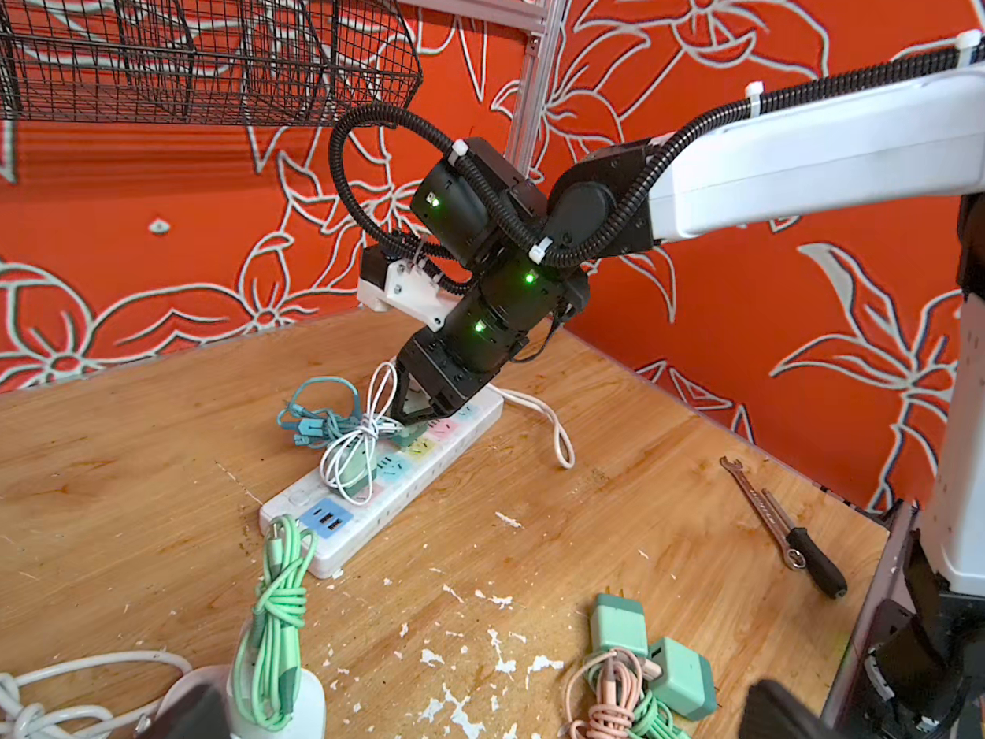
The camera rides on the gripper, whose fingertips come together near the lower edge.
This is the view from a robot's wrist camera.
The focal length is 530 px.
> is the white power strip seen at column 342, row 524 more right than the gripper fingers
Nope
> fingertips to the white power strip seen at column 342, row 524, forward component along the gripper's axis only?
Approximately 0.305 m
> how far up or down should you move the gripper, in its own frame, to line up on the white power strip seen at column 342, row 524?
Down 0.201 m
